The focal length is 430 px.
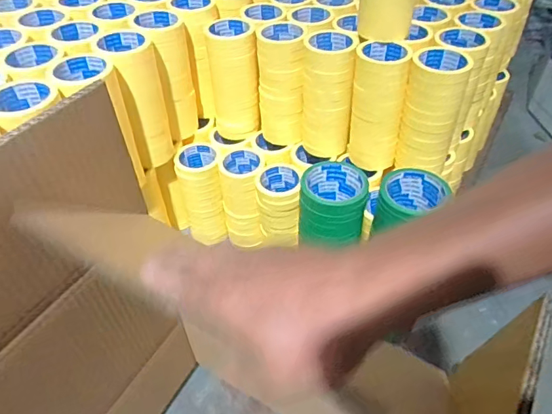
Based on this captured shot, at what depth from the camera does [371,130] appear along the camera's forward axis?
832 millimetres

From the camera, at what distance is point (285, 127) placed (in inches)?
36.38

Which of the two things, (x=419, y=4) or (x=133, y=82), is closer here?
(x=133, y=82)

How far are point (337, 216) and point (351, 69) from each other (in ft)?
1.011

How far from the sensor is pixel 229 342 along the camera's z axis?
0.240m

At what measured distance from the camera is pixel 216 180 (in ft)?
3.050

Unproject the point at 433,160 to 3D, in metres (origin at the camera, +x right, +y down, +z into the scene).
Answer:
(0.298, -0.088, 0.811)

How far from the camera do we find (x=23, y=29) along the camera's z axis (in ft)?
2.557

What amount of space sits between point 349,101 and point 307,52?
11.8 centimetres

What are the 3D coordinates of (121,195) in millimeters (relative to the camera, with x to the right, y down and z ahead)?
(-149, -11, 425)

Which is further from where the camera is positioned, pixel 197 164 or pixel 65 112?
pixel 197 164

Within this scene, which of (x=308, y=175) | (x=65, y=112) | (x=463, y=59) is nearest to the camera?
(x=65, y=112)

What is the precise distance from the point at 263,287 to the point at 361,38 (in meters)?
0.660

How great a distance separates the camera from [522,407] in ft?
0.657

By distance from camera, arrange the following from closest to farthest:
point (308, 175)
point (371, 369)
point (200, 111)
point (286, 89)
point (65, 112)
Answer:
point (65, 112) → point (371, 369) → point (308, 175) → point (286, 89) → point (200, 111)

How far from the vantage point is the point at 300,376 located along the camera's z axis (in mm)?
221

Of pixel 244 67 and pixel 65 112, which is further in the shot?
pixel 244 67

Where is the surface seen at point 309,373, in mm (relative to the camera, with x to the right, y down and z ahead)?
(17, 83, 220)

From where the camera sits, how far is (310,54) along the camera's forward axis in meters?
0.766

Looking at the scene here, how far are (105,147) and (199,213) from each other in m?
0.628

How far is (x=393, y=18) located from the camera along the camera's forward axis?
0.734 m

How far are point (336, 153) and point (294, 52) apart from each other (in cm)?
22.5

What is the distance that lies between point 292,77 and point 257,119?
158 millimetres
